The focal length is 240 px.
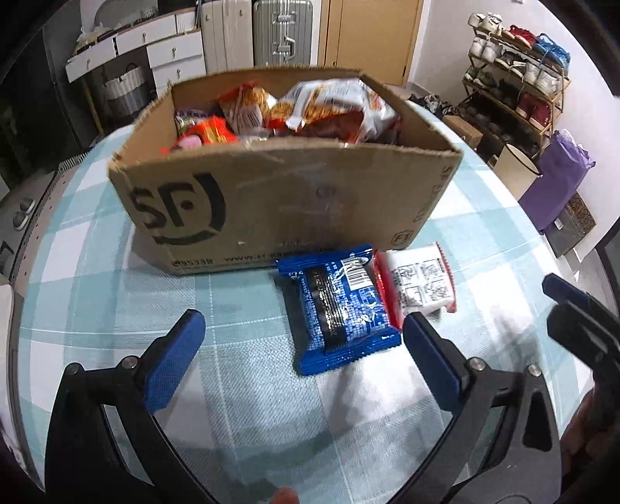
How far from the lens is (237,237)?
14.8cm

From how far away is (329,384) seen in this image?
139 mm

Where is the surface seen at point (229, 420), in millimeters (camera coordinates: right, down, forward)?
(-48, 115, 120)

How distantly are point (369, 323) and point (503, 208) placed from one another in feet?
0.933

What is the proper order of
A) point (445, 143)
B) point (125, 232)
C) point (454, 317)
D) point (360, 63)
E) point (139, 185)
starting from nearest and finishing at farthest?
point (139, 185), point (445, 143), point (454, 317), point (125, 232), point (360, 63)

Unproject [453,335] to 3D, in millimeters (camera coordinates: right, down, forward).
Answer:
(122, 73, 156)

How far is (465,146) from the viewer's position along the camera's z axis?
1.106 feet

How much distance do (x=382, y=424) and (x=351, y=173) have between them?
0.161 meters

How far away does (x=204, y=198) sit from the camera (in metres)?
0.117

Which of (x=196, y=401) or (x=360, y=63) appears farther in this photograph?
(x=360, y=63)

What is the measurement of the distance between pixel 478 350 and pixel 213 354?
210 millimetres

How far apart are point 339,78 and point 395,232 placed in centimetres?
17.1

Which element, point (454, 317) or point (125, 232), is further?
point (125, 232)

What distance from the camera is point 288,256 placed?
17.3 centimetres

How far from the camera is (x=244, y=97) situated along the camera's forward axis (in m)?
0.167

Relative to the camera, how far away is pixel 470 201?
24.8 centimetres

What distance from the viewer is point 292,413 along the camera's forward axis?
127mm

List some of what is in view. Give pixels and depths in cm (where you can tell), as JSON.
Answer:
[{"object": "shoe rack", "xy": [515, 78]}, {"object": "cardboard box", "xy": [291, 202], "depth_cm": 13.2}, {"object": "purple bag", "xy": [558, 186]}, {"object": "cream bin", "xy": [515, 171]}]
